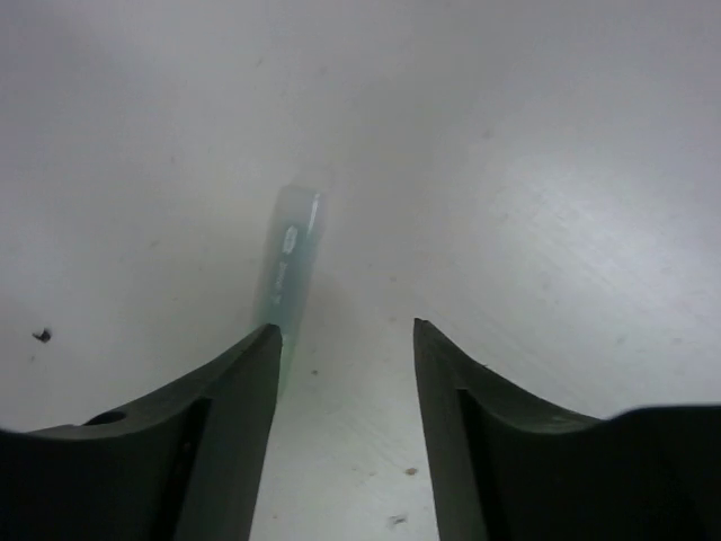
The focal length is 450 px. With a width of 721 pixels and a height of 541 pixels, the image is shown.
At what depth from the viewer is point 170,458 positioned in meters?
0.064

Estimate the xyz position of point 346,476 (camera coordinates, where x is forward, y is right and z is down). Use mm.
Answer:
(228, -8, 104)

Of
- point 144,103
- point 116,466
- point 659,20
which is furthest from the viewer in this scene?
point 144,103

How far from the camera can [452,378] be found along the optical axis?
0.094 m

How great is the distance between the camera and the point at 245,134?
0.226 m

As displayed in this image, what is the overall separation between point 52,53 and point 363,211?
189 millimetres

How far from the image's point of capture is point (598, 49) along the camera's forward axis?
0.204m

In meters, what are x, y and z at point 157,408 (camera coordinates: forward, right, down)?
(0.080, -0.037, 0.024)

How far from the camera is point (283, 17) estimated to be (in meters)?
0.221

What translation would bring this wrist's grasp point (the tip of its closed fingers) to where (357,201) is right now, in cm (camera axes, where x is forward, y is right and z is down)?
(7.2, 0.3, -5.5)

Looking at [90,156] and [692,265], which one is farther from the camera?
[90,156]

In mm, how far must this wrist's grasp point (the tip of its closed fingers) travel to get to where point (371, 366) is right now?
80

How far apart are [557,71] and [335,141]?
0.110 m

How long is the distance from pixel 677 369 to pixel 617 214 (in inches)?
3.06

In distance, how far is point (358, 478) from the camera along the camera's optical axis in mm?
227

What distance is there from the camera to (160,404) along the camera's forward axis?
82 millimetres

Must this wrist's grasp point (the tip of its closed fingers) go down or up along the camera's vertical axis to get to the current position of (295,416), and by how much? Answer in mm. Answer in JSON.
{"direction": "down", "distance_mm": 54}

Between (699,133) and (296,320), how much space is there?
0.682 ft

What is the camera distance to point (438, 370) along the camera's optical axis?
0.101 m

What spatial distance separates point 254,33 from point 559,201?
0.565 ft

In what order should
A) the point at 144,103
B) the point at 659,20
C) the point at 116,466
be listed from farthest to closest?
the point at 144,103
the point at 659,20
the point at 116,466

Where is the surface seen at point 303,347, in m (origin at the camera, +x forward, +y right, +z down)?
(0.227, -0.030, 0.038)

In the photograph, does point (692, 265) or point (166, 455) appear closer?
point (166, 455)

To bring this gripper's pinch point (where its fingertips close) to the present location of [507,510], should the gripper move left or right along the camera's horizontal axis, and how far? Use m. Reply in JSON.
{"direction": "right", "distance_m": 0.025}

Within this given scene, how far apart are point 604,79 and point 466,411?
7.68 inches

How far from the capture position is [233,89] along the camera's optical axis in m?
0.226

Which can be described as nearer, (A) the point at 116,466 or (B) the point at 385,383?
(A) the point at 116,466
